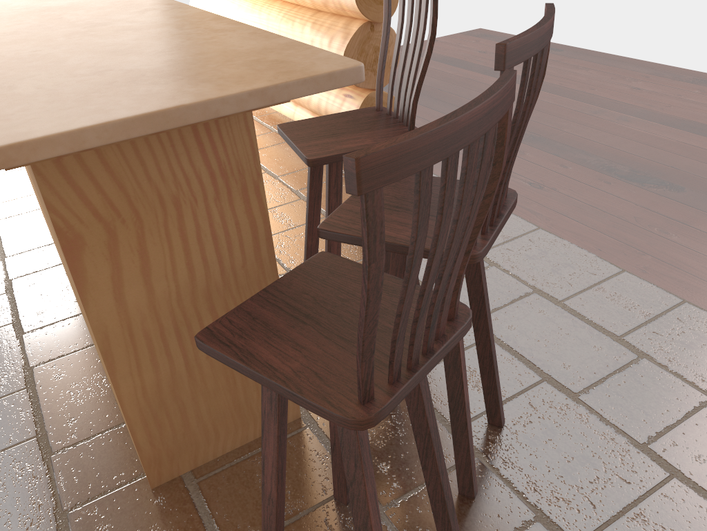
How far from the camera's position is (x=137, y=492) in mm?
1937

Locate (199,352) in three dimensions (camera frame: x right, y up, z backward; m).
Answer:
(-0.46, -0.26, -1.82)

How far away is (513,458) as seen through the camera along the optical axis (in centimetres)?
195

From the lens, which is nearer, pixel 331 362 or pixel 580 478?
pixel 331 362

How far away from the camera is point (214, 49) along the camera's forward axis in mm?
1524

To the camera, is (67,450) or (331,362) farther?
(67,450)

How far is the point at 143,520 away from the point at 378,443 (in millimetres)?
764

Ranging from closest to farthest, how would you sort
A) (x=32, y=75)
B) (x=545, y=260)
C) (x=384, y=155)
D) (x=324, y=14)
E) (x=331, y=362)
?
(x=384, y=155), (x=331, y=362), (x=32, y=75), (x=545, y=260), (x=324, y=14)

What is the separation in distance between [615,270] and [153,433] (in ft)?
6.87

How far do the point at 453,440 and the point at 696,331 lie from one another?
1262 millimetres

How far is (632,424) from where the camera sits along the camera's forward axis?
2.03 m

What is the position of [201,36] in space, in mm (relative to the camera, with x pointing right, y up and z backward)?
(-416, 628, -1679)

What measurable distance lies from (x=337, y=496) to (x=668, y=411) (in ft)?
3.78

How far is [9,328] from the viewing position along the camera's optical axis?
275 centimetres

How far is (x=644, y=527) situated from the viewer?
5.63ft

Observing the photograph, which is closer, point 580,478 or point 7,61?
point 7,61

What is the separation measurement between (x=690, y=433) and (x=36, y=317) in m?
2.69

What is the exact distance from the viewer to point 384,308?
123cm

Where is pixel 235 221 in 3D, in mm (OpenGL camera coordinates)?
(-327, 121, -1693)

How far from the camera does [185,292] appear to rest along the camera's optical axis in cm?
171

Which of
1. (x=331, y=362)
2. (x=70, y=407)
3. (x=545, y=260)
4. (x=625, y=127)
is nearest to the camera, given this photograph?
(x=331, y=362)

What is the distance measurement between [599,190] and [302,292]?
8.89ft

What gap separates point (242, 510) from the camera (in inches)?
73.0
